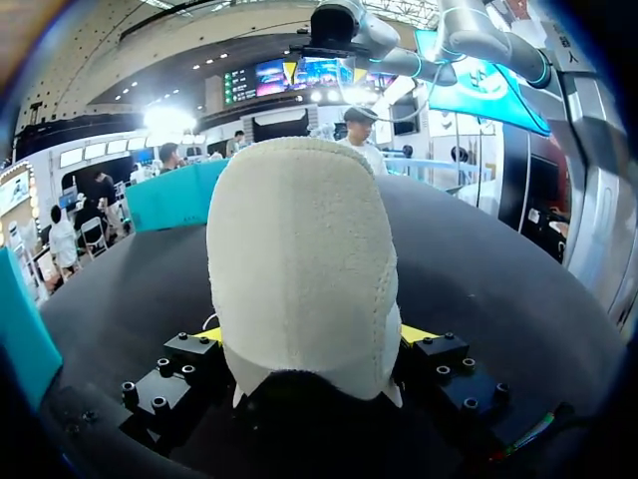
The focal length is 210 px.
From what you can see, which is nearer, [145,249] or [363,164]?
[363,164]

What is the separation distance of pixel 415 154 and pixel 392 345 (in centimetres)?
535.4

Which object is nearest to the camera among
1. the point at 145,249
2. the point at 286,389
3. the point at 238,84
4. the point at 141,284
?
the point at 286,389

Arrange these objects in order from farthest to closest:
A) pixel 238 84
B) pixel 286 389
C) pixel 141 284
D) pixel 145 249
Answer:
pixel 238 84
pixel 145 249
pixel 141 284
pixel 286 389

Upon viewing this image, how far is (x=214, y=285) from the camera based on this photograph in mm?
61

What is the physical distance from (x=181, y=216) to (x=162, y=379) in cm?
47.6

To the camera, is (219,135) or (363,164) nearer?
(363,164)

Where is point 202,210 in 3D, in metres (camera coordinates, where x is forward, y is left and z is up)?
(0.417, 0.254, 0.077)

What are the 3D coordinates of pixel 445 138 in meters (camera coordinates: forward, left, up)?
(3.263, -2.563, 2.128)

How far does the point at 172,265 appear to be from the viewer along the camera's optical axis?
0.845 ft

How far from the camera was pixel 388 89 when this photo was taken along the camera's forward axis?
4.327 m

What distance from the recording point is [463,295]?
15.9 cm

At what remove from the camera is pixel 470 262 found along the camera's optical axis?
0.676 feet

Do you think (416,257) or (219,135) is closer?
(416,257)

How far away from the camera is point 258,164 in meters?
0.053

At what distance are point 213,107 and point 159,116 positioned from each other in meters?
1.782

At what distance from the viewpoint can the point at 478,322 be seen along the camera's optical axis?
12.5cm

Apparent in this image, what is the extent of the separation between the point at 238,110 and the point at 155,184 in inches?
260.39

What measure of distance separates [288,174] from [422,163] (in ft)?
7.108

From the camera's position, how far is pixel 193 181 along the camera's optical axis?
38.5 cm

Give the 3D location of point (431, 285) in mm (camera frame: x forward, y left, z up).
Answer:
(180, -110, -40)

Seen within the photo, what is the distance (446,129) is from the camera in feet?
10.384

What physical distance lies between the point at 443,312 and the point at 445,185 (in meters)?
3.996
